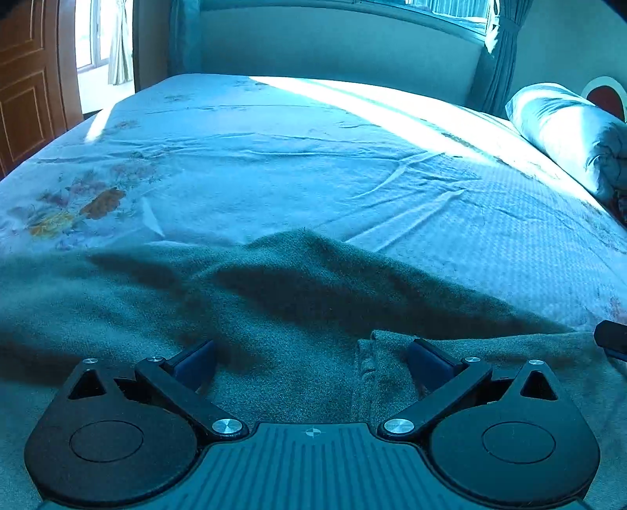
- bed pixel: (274, 164)
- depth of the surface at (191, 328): 143 millimeters
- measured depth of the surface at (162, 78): 1180 millimeters
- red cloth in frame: 0
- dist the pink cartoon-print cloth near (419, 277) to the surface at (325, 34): not in this picture
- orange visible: 0
